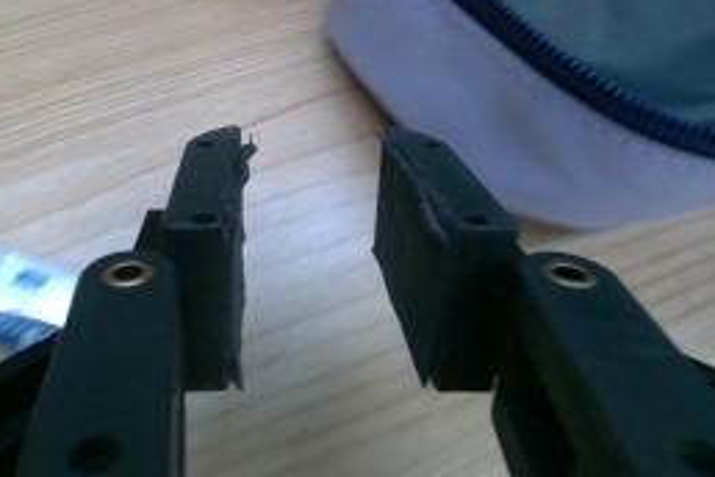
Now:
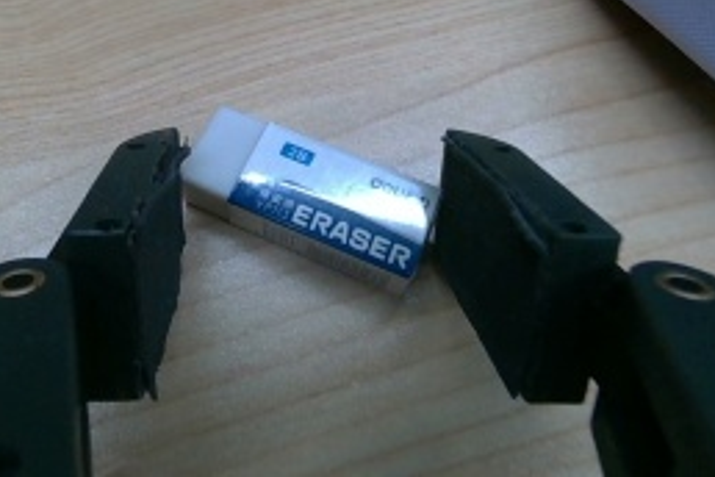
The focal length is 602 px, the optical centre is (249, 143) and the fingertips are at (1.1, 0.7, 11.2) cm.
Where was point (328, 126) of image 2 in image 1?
[97, 184]
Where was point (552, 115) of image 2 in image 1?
[293, 158]
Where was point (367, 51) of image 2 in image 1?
[141, 115]
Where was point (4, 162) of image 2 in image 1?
out of view
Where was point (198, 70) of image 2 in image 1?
out of view
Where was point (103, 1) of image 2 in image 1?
out of view
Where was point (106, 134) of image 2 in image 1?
out of view
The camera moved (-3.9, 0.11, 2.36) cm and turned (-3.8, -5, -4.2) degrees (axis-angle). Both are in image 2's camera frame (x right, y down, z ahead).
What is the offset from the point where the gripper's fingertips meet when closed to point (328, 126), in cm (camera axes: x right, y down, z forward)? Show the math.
In image 1: (97, 184)
Lens distortion: small
Without the rotation = (97, 184) rotated by (3.8, 5, 4.2) degrees = (151, 135)
Parallax in x = 151 − 328 = -177 px
Pixels from centre = 151 − 249 = -98 px
Depth = (focal length × move right − pixels from centre × move ahead) ÷ parallax = (602 × (-3.9) − (-98) × 2.36) ÷ (-177) = (-2347.8 − (-231.28)) ÷ (-177) = -2116.52 ÷ (-177) = 12.0 cm
Right of the camera = (x − centre x) × depth ÷ focal length = (328 − 249) × 12.0 ÷ 602 = 1.6 cm
Down from the camera = (y − centre y) × depth ÷ focal length = (126 − 143) × 12.0 ÷ 602 = -0.3 cm
Offset = (right, down, depth) − fingertips = (1.6, -0.3, 12.0) − (1.1, 0.7, 11.2) = (0.5, -1.0, 0.8) cm
Between the fingers? maybe
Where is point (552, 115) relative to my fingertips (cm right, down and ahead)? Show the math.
In image 1: (293, 158)
Lens distortion: small
Without the rotation = (293, 158) rotated by (3.8, 5, 4.2) degrees = (347, 123)
Parallax in x = 347 − 552 = -205 px
Pixels from centre = 347 − 249 = 98 px
Depth = (focal length × move right − pixels from centre × move ahead) ÷ parallax = (602 × (-3.9) − 98 × 2.36) ÷ (-205) = (-2347.8 − 231.28) ÷ (-205) = -2579.08 ÷ (-205) = 12.6 cm
Right of the camera = (x − centre x) × depth ÷ focal length = (552 − 249) × 12.6 ÷ 602 = 6.3 cm
Down from the camera = (y − centre y) × depth ÷ focal length = (115 − 143) × 12.6 ÷ 602 = -0.6 cm
Offset = (right, down, depth) − fingertips = (6.3, -0.6, 12.6) − (1.1, 0.7, 11.2) = (5.2, -1.3, 1.4) cm
Between the fingers? no
